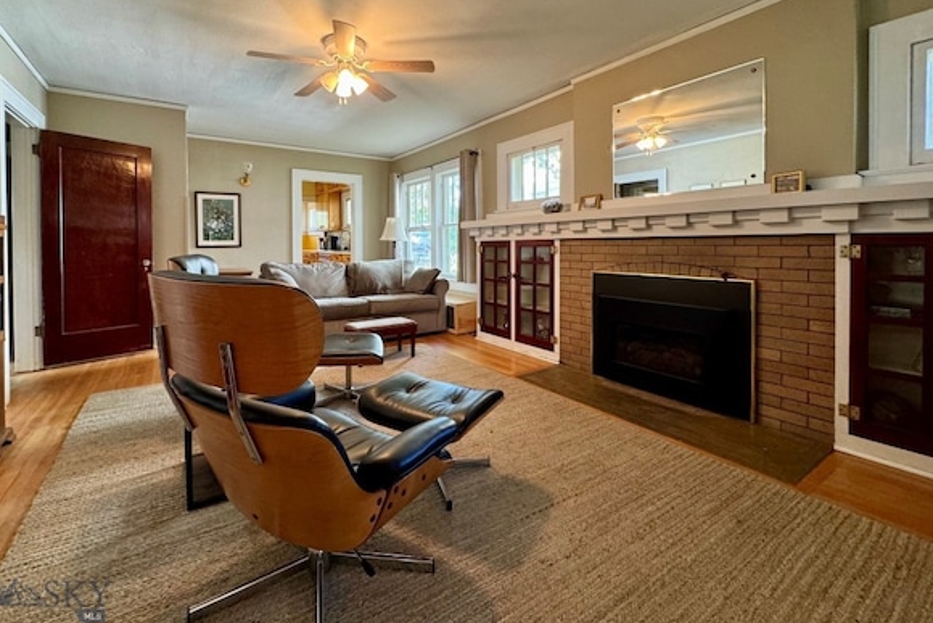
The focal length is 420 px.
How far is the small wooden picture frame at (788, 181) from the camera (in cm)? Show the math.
Endpoints: (770, 184), (806, 181)
Actual size ≈ 20.3 cm
Size in pixels = √((806 - 770)² + (184 - 181)²) = 36 px
Distance = focal length · actual size / size in pixels = 420 · 20.3 / 36 = 236.8 cm
